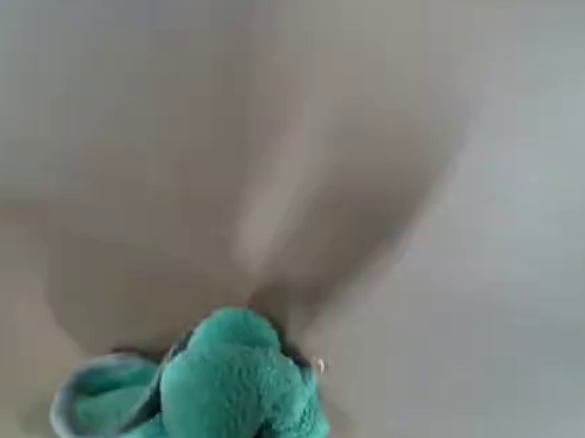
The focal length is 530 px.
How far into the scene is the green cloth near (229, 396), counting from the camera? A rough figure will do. 4in.
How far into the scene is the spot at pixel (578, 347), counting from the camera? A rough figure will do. 5in.
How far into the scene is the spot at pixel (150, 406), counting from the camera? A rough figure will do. 5in.
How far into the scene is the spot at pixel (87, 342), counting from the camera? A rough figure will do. 6in.
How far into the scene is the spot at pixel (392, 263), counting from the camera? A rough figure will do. 5in.
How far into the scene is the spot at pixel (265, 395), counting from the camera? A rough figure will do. 5in.
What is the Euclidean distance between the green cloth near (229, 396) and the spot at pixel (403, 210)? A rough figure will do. 2in.
